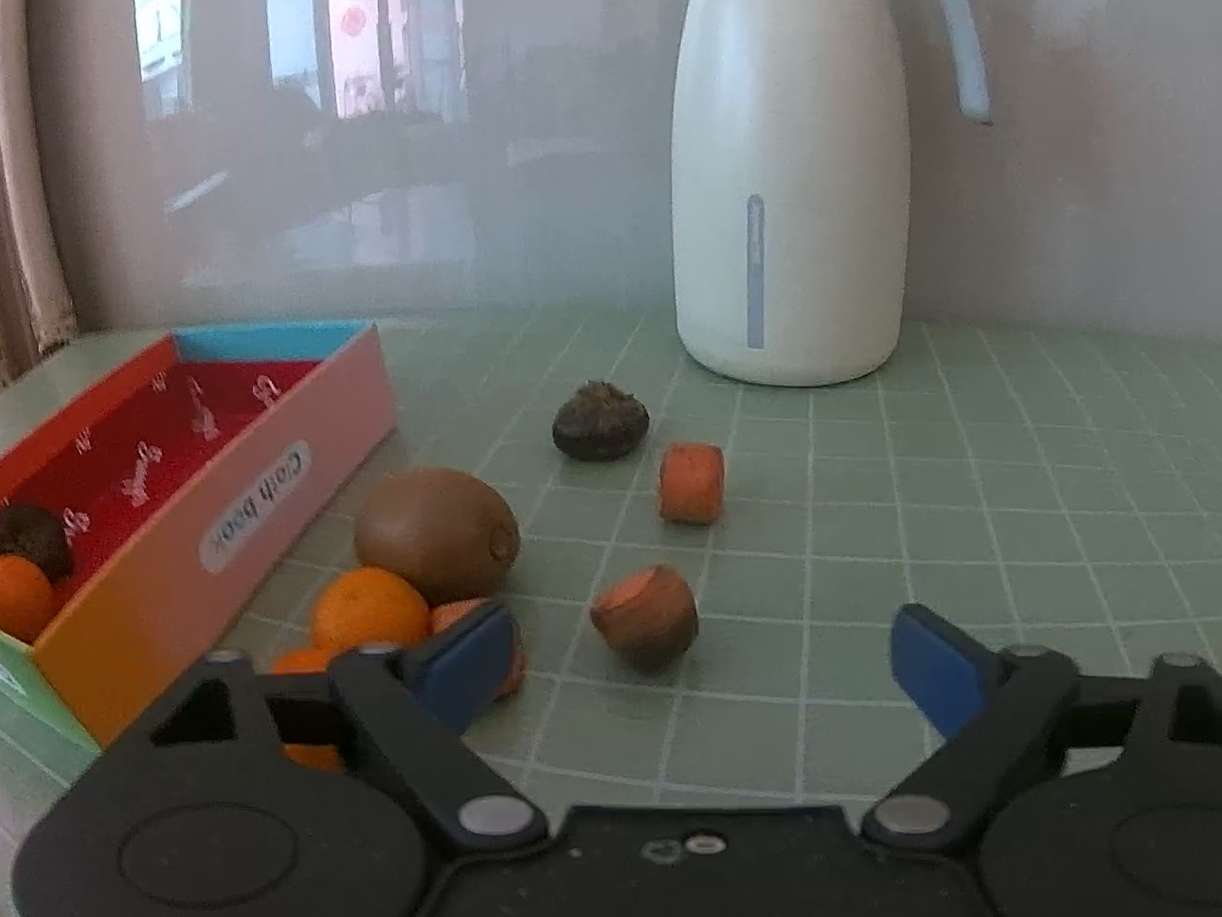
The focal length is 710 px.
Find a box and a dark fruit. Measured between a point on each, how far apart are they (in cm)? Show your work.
Box: at (141, 446), depth ≈ 31.8 cm
Dark fruit: at (604, 421), depth ≈ 30.8 cm
Offset in the image plane ≈ 28.9 cm
Depth offset = 31.8 − 30.8 = 1.0 cm
Total distance = √(offset in the image plane² + depth offset²) = √(28.9² + 1.0²) = 28.9 cm
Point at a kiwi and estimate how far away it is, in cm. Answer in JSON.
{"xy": [436, 528], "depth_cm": 21.4}
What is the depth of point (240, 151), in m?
0.477
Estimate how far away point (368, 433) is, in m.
0.323
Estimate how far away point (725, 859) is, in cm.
5.3
